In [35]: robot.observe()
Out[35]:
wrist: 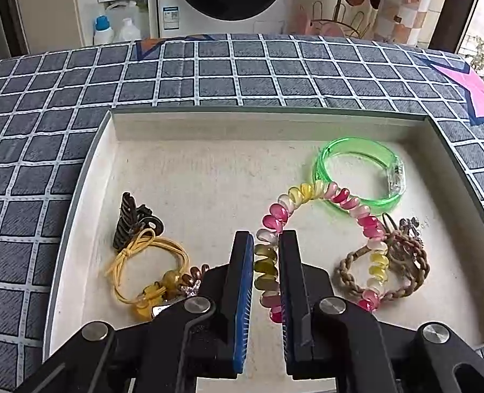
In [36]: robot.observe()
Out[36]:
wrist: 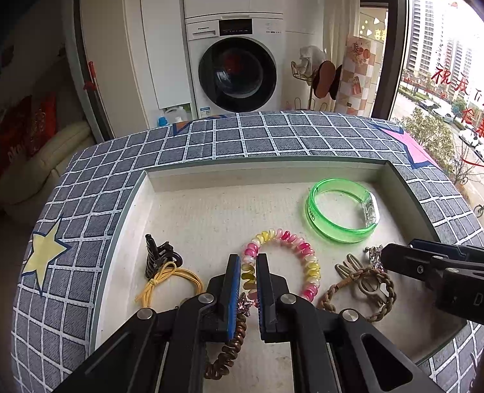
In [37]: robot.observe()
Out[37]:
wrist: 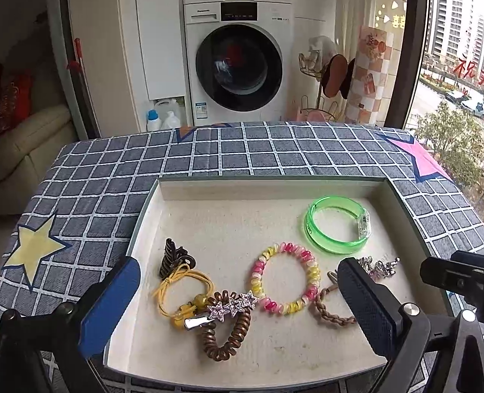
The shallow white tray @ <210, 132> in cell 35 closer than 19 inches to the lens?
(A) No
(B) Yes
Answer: B
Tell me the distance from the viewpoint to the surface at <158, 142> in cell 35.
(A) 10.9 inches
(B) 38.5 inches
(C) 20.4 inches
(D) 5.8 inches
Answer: A
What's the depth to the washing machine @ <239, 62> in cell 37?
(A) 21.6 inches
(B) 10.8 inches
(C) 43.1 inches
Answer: C
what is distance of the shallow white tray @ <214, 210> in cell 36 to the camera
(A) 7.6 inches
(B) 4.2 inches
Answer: A
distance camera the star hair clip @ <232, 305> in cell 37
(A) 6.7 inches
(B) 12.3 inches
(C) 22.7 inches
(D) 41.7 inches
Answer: A
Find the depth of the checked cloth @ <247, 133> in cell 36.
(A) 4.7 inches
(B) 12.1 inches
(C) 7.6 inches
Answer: B
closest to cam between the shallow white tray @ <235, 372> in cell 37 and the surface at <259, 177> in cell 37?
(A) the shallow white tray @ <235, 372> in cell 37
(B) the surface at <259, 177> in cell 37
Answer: A
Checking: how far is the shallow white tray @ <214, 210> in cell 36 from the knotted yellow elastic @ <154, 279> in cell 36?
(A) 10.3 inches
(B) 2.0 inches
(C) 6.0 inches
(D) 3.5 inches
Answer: D
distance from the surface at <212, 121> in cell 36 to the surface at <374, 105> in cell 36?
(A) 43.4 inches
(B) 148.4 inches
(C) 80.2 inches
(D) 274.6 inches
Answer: A
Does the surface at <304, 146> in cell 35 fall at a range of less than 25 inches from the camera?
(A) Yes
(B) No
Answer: A
